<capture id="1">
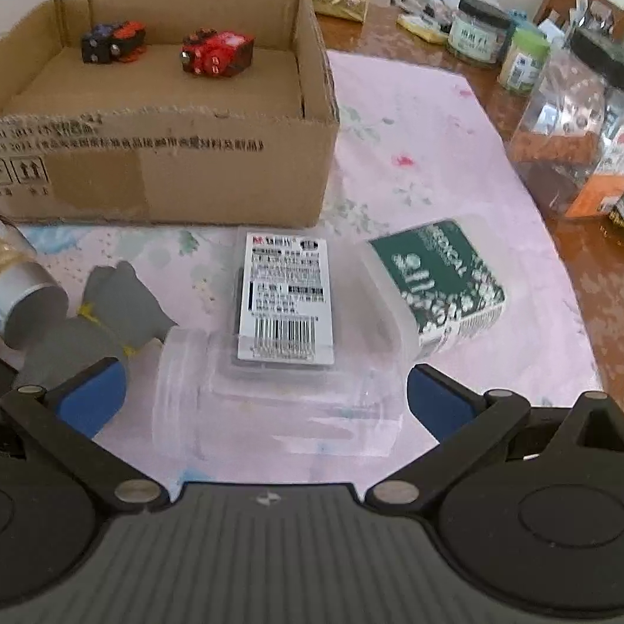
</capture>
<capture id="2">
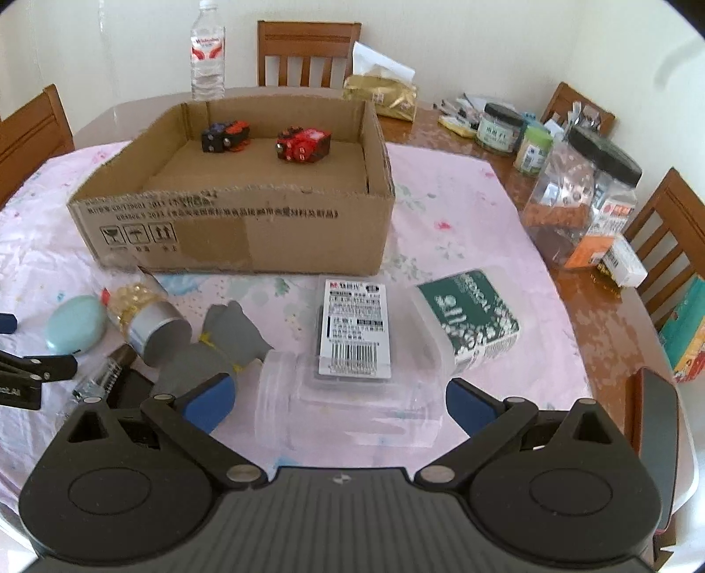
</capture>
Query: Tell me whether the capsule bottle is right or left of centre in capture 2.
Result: Left.
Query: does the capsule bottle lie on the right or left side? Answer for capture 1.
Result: Left.
